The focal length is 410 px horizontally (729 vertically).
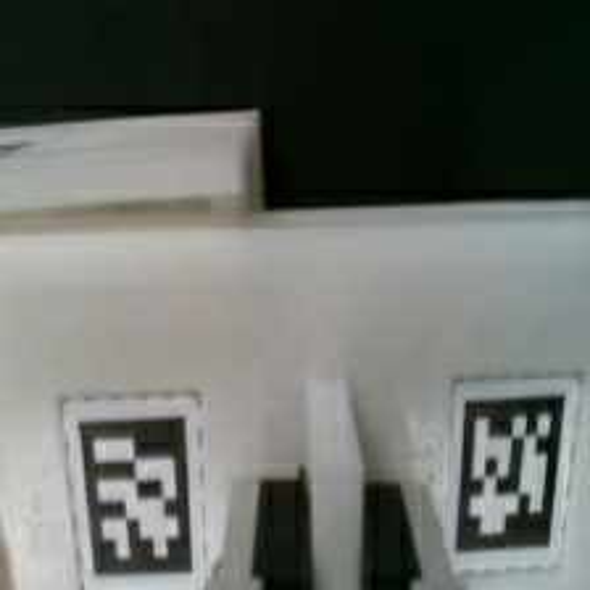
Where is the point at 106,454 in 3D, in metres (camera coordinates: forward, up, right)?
(0.108, -0.024, -0.050)

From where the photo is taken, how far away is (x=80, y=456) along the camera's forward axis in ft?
0.352

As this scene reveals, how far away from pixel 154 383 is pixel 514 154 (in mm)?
113

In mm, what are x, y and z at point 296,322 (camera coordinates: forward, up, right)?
(102, -4, -1)

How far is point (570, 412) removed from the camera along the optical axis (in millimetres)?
109

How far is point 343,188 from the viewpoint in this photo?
0.427 ft

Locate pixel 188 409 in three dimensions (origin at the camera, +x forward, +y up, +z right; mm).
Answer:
(106, -17, -28)

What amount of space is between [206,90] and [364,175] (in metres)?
0.050

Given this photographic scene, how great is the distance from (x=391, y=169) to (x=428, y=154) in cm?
1.2

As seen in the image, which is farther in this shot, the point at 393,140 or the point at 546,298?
the point at 393,140

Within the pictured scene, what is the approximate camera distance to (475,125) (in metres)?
0.128

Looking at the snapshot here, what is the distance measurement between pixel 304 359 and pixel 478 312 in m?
0.043

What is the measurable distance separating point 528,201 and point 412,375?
0.059 meters

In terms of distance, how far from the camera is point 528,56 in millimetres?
125

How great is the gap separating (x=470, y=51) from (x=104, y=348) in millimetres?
112

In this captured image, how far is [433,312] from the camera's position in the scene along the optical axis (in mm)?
103

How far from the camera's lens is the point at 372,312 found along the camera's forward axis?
4.02 inches

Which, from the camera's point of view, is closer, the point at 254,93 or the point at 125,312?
the point at 125,312

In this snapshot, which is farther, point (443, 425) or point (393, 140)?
point (393, 140)

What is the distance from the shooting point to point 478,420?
0.108m

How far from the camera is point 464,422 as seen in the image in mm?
108
